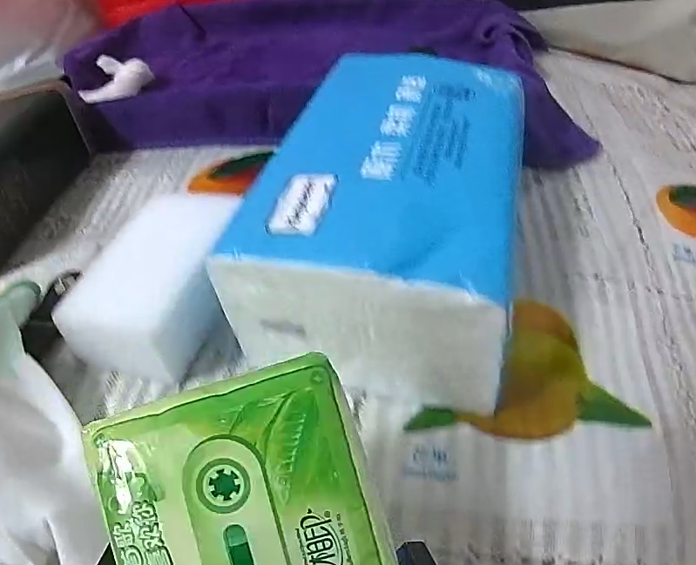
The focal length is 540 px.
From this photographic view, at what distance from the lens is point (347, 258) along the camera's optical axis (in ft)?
0.476

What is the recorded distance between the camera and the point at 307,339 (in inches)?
6.65

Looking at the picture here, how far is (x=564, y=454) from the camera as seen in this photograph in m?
0.158

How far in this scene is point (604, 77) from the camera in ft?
1.213

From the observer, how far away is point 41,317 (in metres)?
0.208

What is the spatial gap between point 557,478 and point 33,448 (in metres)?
0.172

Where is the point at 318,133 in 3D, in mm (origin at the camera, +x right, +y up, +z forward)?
(-9, 55, 193)

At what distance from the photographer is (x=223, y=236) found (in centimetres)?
16.0

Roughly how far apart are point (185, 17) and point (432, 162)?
0.385 meters

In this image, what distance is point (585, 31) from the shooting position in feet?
1.263

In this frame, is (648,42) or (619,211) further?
(648,42)

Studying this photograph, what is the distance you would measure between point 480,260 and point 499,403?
57 millimetres

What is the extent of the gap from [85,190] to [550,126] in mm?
270

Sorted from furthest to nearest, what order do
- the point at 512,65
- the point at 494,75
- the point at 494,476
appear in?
the point at 512,65, the point at 494,75, the point at 494,476

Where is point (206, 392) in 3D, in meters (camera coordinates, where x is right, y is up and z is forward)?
(-0.027, -0.021, 0.099)

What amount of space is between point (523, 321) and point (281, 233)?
100mm

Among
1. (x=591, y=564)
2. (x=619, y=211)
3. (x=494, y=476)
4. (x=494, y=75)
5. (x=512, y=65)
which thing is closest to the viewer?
(x=591, y=564)

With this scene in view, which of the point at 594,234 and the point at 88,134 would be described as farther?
the point at 88,134

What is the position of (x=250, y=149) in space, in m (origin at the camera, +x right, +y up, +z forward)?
(-0.054, 0.079, 0.304)

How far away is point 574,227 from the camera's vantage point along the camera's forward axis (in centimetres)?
23.7

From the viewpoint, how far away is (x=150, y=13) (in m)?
0.451

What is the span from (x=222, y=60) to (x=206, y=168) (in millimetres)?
166

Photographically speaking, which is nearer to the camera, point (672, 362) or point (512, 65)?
point (672, 362)
